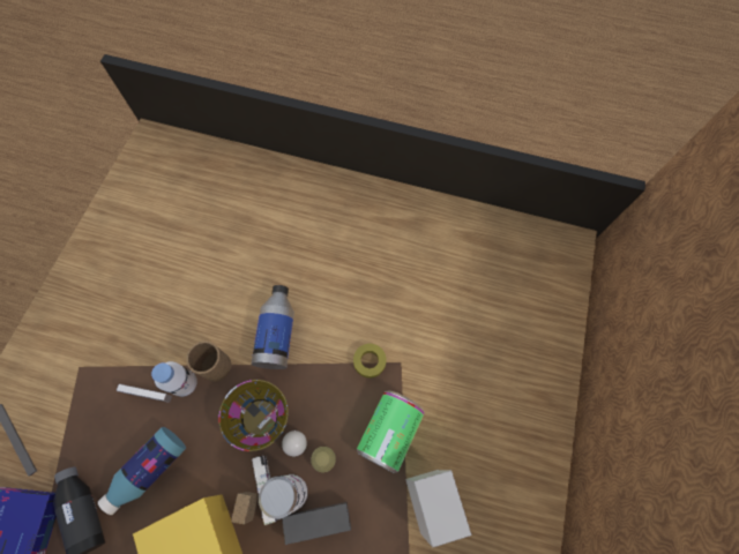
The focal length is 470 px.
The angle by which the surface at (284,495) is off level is 0°.
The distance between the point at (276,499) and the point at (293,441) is 12.3 centimetres.
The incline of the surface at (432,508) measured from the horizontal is 0°.
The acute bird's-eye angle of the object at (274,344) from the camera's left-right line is 86°.
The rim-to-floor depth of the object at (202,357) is 7.0 centimetres.
